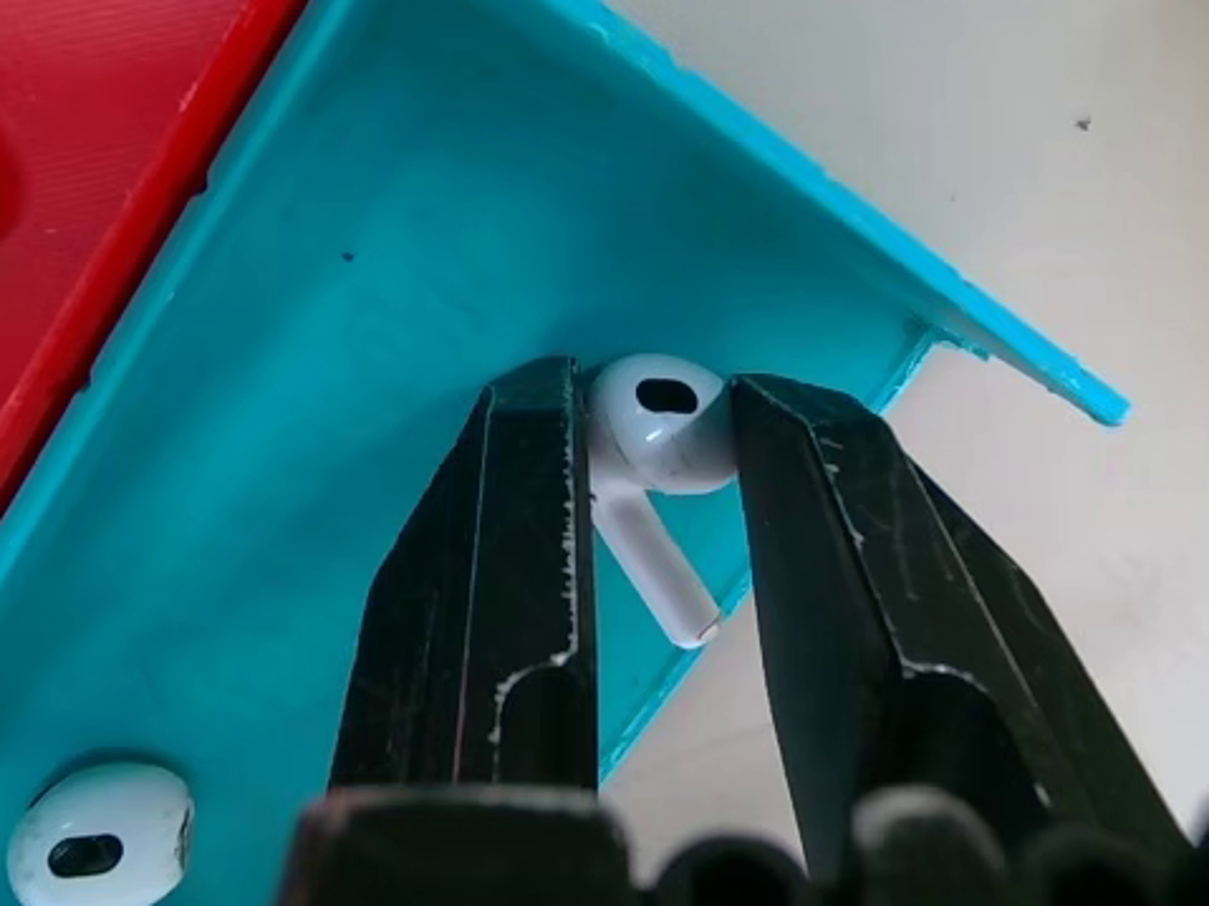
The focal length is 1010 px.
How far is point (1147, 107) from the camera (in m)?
0.11
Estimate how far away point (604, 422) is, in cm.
9.5
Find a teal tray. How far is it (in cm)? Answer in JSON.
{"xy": [475, 180], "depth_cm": 9.5}
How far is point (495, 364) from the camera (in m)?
0.10
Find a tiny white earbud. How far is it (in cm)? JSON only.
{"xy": [99, 849], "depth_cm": 10.1}
